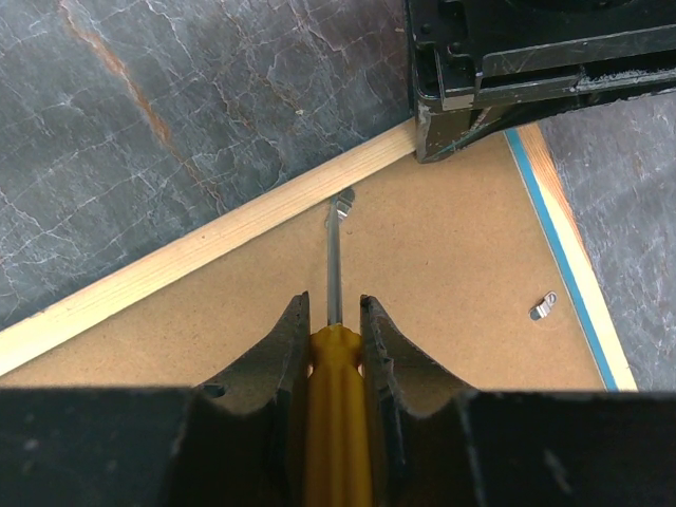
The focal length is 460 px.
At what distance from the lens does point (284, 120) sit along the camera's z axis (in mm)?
220

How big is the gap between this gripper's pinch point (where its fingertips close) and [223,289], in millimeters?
78

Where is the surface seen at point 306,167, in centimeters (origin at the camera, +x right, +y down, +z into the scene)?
(-1.5, -4.2, 22.4)

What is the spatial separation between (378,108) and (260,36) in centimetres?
6.7

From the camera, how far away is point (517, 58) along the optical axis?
0.128 meters

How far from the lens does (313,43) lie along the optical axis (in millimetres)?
223

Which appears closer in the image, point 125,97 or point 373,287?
point 125,97

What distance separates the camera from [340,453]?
94 millimetres

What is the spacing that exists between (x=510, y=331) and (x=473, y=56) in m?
0.173

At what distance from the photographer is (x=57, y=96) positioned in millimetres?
189

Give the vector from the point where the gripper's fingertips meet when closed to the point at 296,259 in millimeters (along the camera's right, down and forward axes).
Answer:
(-20, -14, 69)

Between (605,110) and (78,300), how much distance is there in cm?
31.4

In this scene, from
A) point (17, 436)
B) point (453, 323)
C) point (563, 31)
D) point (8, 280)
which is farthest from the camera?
point (453, 323)

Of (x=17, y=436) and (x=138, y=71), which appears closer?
(x=17, y=436)

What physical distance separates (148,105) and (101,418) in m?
0.196

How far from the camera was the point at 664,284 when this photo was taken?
0.312 meters

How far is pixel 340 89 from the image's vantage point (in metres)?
0.228

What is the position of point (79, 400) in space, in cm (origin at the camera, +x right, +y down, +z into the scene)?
(-1.9, 1.1, 3.4)

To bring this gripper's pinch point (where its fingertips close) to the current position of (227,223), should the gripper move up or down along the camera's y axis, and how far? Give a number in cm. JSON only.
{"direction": "up", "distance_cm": 3.1}

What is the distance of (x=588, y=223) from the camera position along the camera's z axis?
0.944ft

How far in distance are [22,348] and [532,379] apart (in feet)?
0.836

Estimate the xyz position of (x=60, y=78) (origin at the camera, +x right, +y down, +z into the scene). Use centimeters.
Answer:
(-11.5, -7.2, 18.9)

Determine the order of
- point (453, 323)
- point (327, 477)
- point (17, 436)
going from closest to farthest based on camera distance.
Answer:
point (17, 436) → point (327, 477) → point (453, 323)

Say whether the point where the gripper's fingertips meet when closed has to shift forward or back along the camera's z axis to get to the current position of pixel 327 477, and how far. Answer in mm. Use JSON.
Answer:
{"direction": "back", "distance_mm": 60}

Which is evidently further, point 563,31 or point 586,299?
point 586,299

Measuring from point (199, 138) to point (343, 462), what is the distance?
0.162 m

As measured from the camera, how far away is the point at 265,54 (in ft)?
0.707
